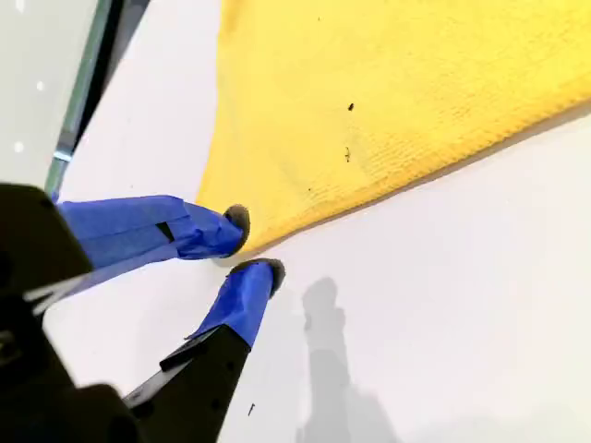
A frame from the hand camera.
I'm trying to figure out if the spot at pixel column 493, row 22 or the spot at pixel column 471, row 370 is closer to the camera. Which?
spot at pixel column 471, row 370
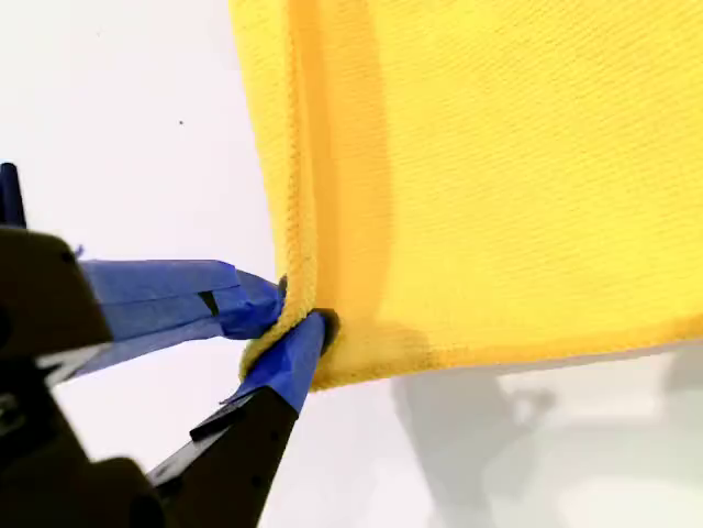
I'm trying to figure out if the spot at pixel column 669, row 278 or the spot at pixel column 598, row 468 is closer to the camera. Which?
spot at pixel column 669, row 278
